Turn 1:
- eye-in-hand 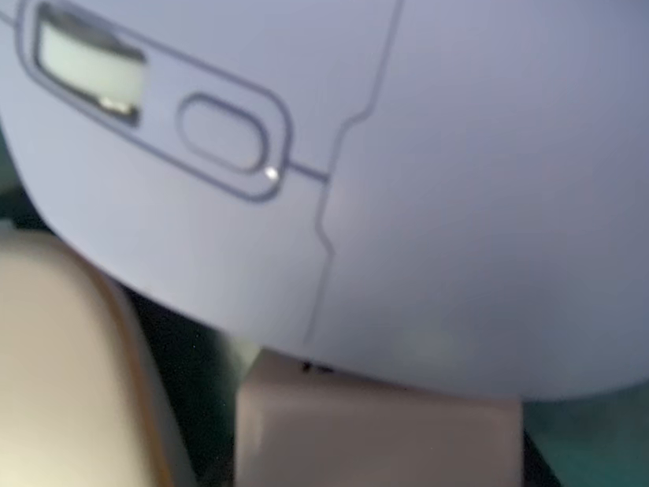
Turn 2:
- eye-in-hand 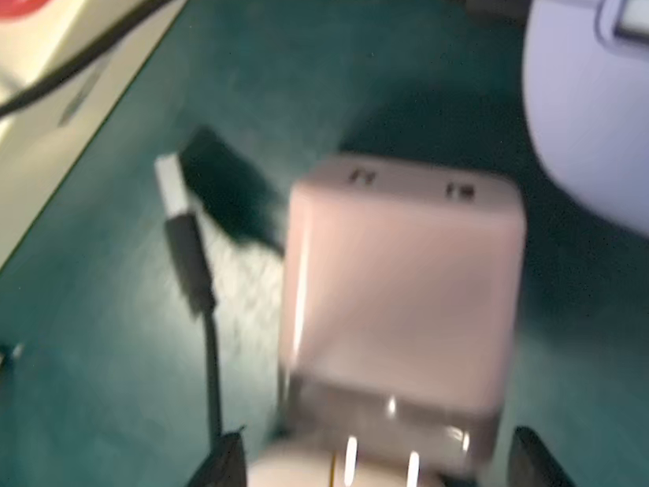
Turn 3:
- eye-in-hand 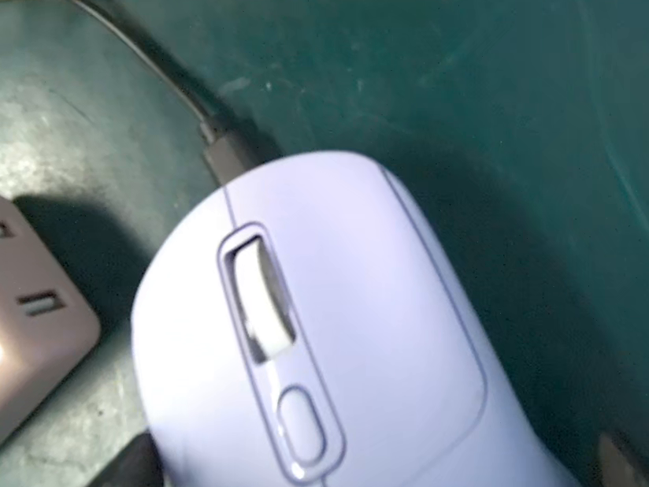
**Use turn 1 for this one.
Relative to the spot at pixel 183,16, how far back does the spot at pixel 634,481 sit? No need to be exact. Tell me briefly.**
5 centimetres.

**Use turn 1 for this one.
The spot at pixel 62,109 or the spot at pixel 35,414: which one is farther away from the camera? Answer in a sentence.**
I'd go with the spot at pixel 35,414.

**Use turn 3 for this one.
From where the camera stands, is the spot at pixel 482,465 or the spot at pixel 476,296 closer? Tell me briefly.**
Looks like the spot at pixel 482,465.

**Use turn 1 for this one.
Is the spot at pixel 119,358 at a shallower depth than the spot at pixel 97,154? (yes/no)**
no

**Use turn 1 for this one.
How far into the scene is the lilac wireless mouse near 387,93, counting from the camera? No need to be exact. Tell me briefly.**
5 centimetres, roughly.

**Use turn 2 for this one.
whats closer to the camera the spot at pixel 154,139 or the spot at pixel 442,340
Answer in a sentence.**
The spot at pixel 442,340 is closest.

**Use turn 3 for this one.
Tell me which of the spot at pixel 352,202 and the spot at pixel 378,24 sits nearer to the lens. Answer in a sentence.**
The spot at pixel 352,202 sits closer.

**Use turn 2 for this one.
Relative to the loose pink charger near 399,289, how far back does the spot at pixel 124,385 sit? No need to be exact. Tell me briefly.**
Roughly 6 centimetres.

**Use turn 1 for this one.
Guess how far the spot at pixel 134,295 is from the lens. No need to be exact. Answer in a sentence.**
I'd estimate 10 centimetres.

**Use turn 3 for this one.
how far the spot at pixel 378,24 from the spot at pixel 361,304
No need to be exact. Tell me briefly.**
~6 centimetres

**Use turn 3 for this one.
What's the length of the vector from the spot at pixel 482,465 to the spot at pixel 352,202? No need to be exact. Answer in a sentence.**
It's about 4 centimetres.

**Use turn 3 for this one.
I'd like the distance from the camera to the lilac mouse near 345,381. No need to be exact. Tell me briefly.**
8 centimetres from the camera.

